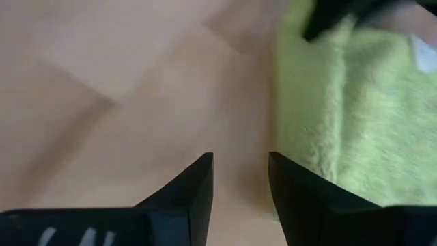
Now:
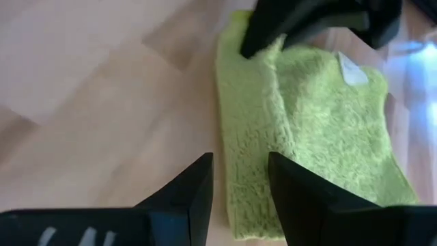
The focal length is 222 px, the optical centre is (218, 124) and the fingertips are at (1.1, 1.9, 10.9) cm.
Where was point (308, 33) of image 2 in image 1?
[380, 13]
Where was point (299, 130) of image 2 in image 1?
[363, 119]
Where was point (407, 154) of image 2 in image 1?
out of view
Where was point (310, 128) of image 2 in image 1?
[374, 118]
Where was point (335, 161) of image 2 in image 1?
[403, 155]
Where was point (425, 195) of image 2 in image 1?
out of view
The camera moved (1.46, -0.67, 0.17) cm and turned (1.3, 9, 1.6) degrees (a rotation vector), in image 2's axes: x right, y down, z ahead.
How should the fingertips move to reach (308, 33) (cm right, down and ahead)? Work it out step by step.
Match in image 1: (380, 13)
Lens distortion: small
With the camera's turn undone = (380, 13) rotated by (-1.3, -9, -1.6) degrees = (328, 25)
Shift in x = 328 - 308 = 20 px
Pixels from centre = 328 - 218 = 110 px
Depth = (focal length × move right - pixels from centre × move ahead) / shift = (222 × 1.46 - 110 × 0.17) / 20 = (324.12 - 18.7) / 20 = 305.42 / 20 = 15.3 cm
Right of the camera = (x - centre x) × depth / focal length = (308 - 218) × 15.3 / 222 = 6.2 cm
Down from the camera = (y - centre y) × depth / focal length = (33 - 124) × 15.3 / 222 = -6.3 cm
Offset = (right, down, depth) - fingertips = (6.2, -6.3, 15.3) - (1.1, 1.9, 10.9) = (5.1, -8.2, 4.4) cm
Between the fingers? no
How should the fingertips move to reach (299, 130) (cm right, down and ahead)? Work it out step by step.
Match in image 1: (363, 119)
Lens distortion: small, but the parallax is too slight for a reliable depth
Depth by eye ≈ 15.6 cm
Right of the camera = (x - centre x) × depth / focal length = (299 - 218) × 15.6 / 222 = 5.7 cm
Down from the camera = (y - centre y) × depth / focal length = (130 - 124) × 15.6 / 222 = 0.4 cm
Offset = (right, down, depth) - fingertips = (5.7, 0.4, 15.6) - (1.1, 1.9, 10.9) = (4.6, -1.5, 4.7) cm
Between the fingers? no
